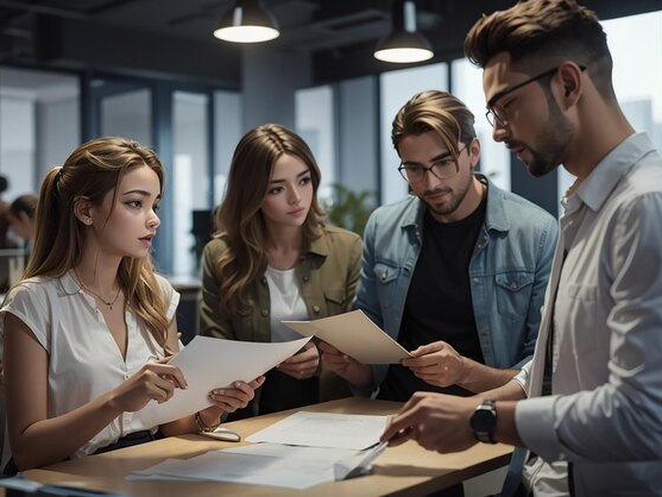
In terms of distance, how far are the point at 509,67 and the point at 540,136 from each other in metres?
0.15

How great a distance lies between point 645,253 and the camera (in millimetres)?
1298

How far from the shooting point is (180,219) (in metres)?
9.46

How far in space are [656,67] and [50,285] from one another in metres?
5.44

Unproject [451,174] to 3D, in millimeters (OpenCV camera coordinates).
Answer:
(351, -217, 2332)

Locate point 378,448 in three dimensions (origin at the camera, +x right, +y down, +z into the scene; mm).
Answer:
(102, 431, 1714)

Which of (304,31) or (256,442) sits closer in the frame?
(256,442)

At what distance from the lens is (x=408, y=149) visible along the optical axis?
235 centimetres

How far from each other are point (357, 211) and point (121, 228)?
6.28 metres

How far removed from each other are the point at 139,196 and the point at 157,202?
0.10 m

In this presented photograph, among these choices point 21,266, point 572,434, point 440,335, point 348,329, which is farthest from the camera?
point 21,266

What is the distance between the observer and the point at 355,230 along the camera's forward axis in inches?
323

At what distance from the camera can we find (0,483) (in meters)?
1.28

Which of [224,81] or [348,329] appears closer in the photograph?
[348,329]

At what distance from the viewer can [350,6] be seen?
743cm

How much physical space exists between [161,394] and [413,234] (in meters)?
1.05

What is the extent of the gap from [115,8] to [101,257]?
20.5 ft

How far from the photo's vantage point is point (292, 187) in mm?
2669

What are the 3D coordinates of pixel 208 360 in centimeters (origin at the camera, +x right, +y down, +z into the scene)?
(-26, 24, 171)

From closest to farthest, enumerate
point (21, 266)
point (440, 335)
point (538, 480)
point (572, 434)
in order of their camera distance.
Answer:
point (572, 434) → point (538, 480) → point (440, 335) → point (21, 266)

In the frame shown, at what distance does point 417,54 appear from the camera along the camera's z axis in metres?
4.94

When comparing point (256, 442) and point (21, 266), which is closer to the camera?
point (256, 442)

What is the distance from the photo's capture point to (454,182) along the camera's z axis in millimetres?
2338
